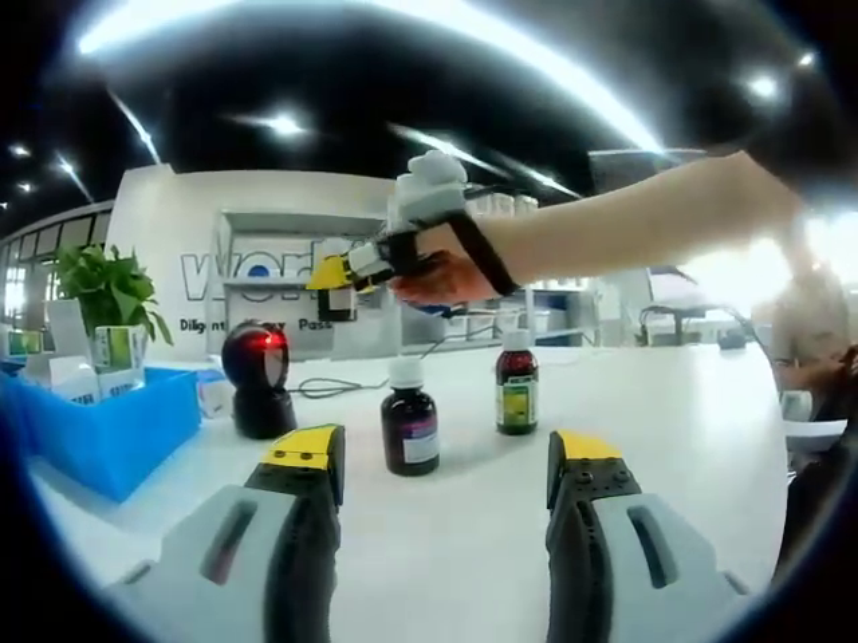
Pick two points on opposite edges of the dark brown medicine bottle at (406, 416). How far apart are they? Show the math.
Actual span ≈ 4.4 cm
Edges: (382, 418), (436, 414)
Span in the image = √((436 - 382)² + (418 - 414)²) = 54 px
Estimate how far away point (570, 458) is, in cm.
8.0
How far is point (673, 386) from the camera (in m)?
0.329
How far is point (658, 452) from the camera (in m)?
0.169
